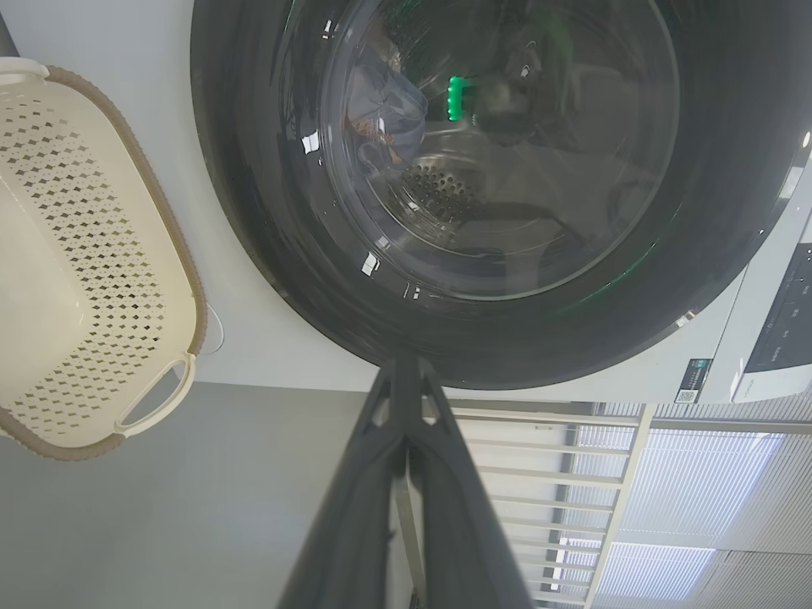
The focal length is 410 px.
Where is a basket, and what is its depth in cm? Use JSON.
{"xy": [40, 293], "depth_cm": 41.5}
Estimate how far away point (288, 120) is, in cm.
32.8
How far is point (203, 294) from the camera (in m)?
0.459
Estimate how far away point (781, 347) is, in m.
0.398
